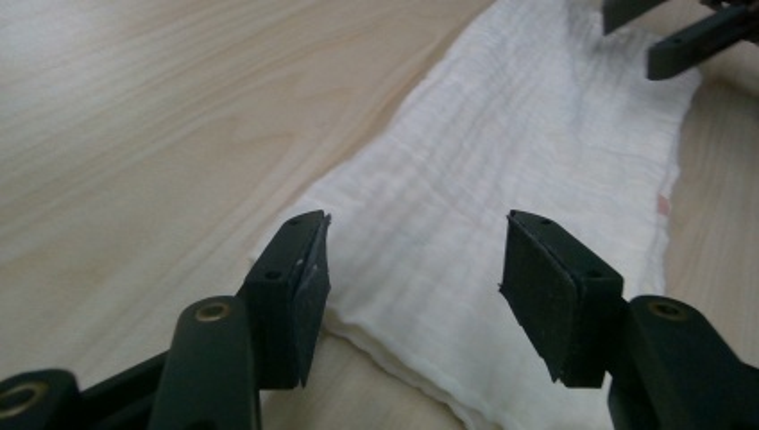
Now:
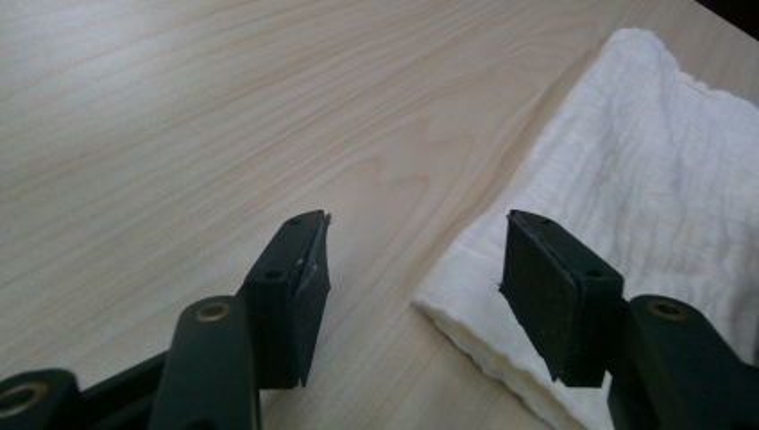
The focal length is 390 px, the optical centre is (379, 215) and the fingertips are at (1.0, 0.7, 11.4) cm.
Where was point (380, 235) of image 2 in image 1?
[227, 198]
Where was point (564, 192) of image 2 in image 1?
[433, 135]
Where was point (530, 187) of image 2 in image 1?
[394, 132]
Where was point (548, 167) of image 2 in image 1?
[418, 110]
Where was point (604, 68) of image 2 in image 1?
[503, 9]
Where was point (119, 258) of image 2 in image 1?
out of view
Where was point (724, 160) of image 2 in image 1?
[632, 96]
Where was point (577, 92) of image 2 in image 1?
[468, 33]
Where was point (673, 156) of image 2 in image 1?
[574, 95]
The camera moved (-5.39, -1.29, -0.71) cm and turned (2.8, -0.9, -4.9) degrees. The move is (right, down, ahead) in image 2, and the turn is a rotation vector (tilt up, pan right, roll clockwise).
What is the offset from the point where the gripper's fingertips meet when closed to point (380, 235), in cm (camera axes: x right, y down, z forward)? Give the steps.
In image 1: (227, 198)
Lens distortion: small
Corrected for the turn = (227, 198) rotated by (-2.8, 0.9, 4.9) degrees = (235, 205)
Disparity in x = 235 - 380 = -145 px
Pixels from centre = 235 - 379 = -144 px
Depth = (focal length * move right - pixels from centre * move ahead) / disparity = (390 * (-5.39) - (-144) * (-0.71)) / (-145) = (-2102.1 - 102.24) / (-145) = -2204.34 / (-145) = 15.2 cm
Right of the camera = (x - centre x) * depth / focal length = (380 - 379) * 15.2 / 390 = 0.0 cm
Down from the camera = (y - centre y) * depth / focal length = (235 - 215) * 15.2 / 390 = 0.8 cm
Offset = (right, down, depth) - fingertips = (0.0, 0.8, 15.2) - (1.0, 0.7, 11.4) = (-1.0, 0.1, 3.8) cm
Between the fingers? no
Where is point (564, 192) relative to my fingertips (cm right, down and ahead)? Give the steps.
In image 1: (433, 135)
Lens distortion: small
Corrected for the turn = (433, 135) rotated by (-2.8, 0.9, 4.9) degrees = (445, 160)
Disparity in x = 445 - 564 = -119 px
Pixels from centre = 445 - 379 = 66 px
Depth = (focal length * move right - pixels from centre * move ahead) / disparity = (390 * (-5.39) - 66 * (-0.71)) / (-119) = (-2102.1 - (-46.86)) / (-119) = -2055.24 / (-119) = 17.3 cm
Right of the camera = (x - centre x) * depth / focal length = (564 - 379) * 17.3 / 390 = 8.2 cm
Down from the camera = (y - centre y) * depth / focal length = (192 - 215) * 17.3 / 390 = -1.0 cm
Offset = (right, down, depth) - fingertips = (8.2, -1.0, 17.3) - (1.0, 0.7, 11.4) = (7.2, -1.7, 5.9) cm
Between the fingers? no
